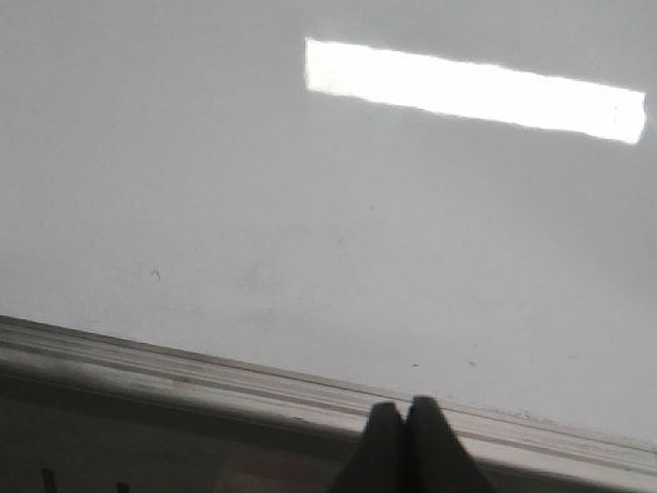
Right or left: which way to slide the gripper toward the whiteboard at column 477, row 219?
Right
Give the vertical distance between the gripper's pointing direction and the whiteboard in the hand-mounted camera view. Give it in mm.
Up 6 millimeters
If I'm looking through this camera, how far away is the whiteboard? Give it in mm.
252 millimeters
